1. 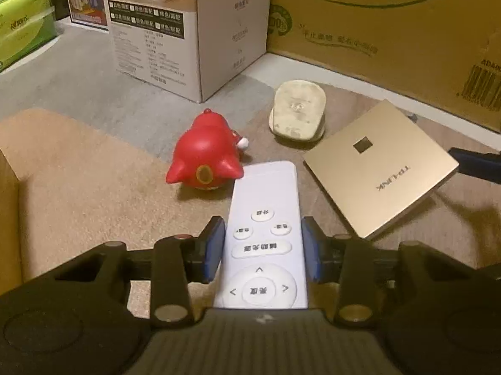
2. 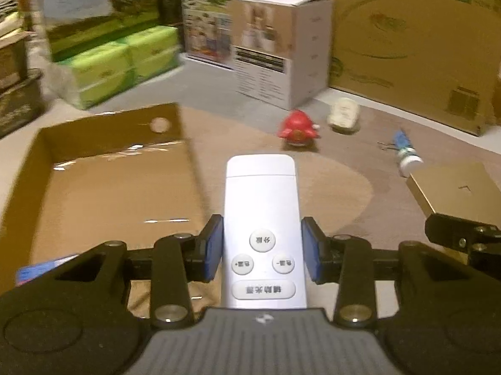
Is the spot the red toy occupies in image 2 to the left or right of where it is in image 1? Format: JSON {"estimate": "right"}
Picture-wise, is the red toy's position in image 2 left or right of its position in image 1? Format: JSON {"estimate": "right"}
